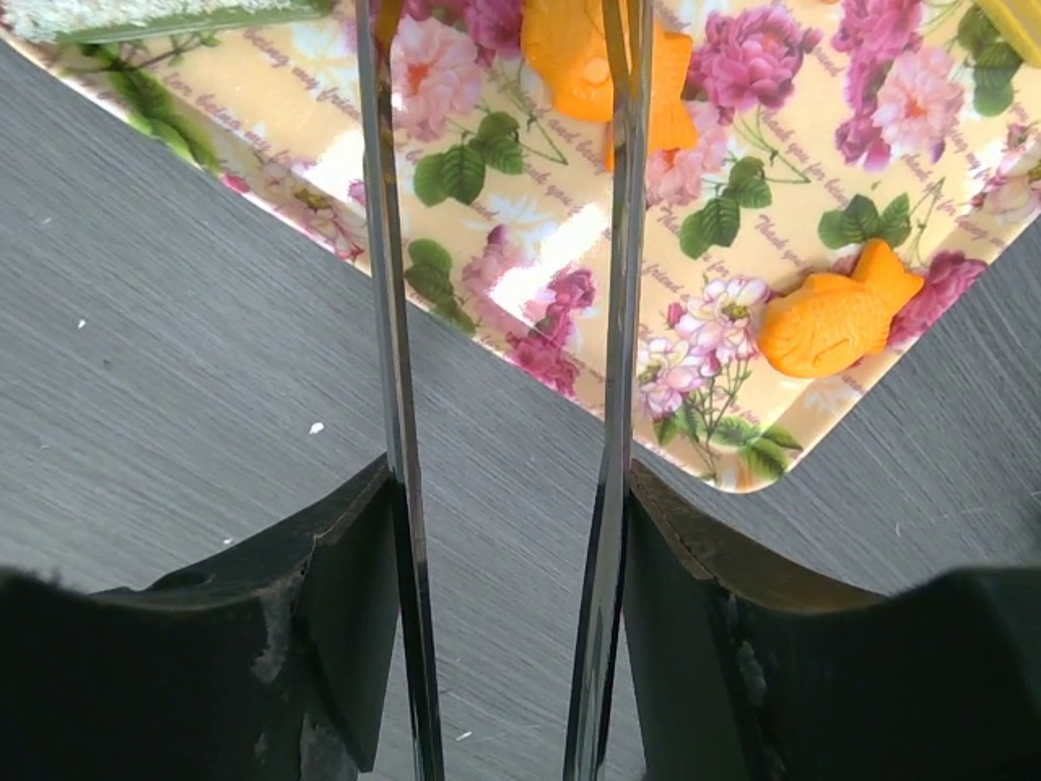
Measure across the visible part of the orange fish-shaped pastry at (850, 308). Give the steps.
Real size: about 6.0 cm
Endpoints: (766, 357), (912, 274)
Size in pixels = sqrt((912 - 766)^2 + (357 - 274)^2) = 168 px
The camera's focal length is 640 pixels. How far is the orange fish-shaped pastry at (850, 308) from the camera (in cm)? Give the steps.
Depth = focal length * real size / size in pixels = 640 * 6.0 / 168 = 22.9 cm
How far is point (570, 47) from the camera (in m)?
0.174
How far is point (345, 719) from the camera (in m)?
0.090
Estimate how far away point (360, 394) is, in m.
0.227
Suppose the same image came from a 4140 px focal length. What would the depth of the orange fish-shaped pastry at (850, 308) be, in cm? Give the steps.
Depth = focal length * real size / size in pixels = 4140 * 6.0 / 168 = 147.9 cm
